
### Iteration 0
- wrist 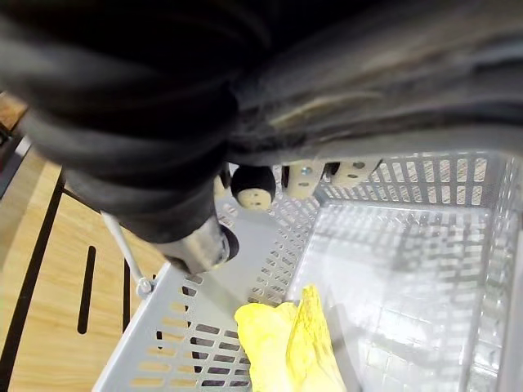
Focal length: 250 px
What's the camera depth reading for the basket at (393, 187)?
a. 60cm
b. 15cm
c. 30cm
c. 30cm

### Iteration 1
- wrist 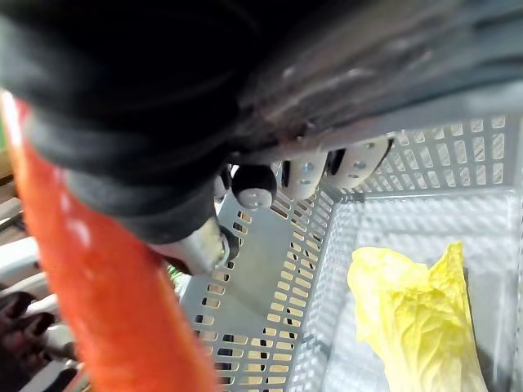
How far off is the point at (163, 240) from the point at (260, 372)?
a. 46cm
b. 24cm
b. 24cm
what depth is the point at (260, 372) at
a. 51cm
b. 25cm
b. 25cm
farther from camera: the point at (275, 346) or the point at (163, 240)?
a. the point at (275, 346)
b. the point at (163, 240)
a. the point at (275, 346)

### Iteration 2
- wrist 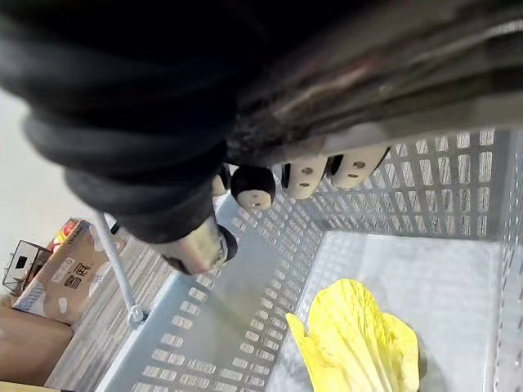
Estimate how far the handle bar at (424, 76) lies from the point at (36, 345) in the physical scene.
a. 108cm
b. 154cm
b. 154cm

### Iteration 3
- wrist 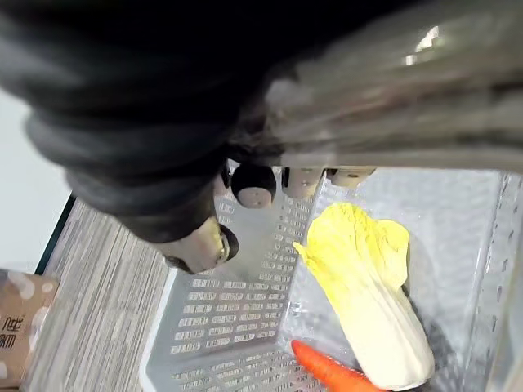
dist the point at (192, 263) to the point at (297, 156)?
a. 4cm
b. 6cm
b. 6cm
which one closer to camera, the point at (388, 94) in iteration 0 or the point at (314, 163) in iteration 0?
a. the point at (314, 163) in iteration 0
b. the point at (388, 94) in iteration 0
b. the point at (388, 94) in iteration 0
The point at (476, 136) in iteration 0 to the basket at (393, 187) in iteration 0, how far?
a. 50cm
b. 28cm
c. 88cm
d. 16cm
b. 28cm
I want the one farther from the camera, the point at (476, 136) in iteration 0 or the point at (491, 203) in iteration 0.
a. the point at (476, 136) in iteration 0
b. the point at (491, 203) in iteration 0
b. the point at (491, 203) in iteration 0
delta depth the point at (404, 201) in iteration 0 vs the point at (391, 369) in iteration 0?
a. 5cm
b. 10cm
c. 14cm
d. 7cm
d. 7cm
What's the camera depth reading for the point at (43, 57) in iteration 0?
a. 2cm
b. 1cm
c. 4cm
c. 4cm
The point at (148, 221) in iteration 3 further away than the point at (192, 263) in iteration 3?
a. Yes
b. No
b. No
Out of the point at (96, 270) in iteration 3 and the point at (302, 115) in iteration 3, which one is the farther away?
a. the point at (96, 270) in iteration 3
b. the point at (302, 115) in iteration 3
a. the point at (96, 270) in iteration 3
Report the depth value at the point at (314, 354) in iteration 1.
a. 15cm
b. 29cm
b. 29cm
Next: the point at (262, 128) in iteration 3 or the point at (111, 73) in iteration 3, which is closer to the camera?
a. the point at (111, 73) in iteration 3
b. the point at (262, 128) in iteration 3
a. the point at (111, 73) in iteration 3
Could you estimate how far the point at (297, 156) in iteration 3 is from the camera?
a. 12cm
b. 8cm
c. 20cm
b. 8cm
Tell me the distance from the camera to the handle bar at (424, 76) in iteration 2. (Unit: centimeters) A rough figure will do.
5cm.
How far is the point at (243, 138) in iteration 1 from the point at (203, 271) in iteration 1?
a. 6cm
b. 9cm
a. 6cm
